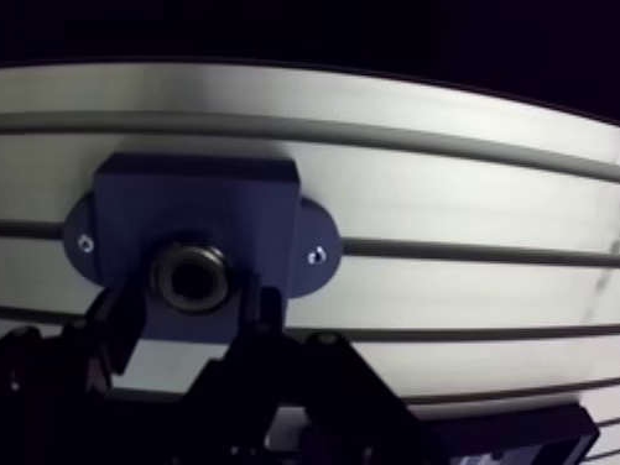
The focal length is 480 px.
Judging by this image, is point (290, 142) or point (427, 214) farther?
point (427, 214)

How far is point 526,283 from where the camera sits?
23.0 cm

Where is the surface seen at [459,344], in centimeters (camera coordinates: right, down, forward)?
(8.2, 6.0, 24.4)

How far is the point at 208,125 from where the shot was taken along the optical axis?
0.595 ft

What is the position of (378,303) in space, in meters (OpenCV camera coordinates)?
(0.033, 0.034, 0.225)

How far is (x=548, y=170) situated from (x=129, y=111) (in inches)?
7.38

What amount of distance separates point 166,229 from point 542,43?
0.579ft

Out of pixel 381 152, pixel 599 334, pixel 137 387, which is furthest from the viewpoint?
pixel 599 334

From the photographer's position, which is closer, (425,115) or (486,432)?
(425,115)

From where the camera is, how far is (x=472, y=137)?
19.1 centimetres

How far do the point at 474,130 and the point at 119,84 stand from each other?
14.5 cm

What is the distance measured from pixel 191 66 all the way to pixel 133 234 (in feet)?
0.220

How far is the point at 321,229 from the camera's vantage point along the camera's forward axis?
0.635ft

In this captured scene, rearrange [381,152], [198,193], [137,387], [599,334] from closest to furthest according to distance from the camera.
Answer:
[198,193] → [381,152] → [137,387] → [599,334]

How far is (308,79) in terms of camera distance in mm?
174

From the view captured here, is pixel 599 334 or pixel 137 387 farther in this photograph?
pixel 599 334

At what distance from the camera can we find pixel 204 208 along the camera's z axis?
168 millimetres

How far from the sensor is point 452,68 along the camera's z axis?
0.181 metres

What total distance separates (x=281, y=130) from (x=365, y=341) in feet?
0.381

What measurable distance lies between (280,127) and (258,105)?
0.014m

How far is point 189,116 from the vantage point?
17.9 cm

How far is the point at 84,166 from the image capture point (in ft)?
0.588

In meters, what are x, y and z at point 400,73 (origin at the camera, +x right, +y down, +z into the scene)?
(0.037, -0.064, 0.180)
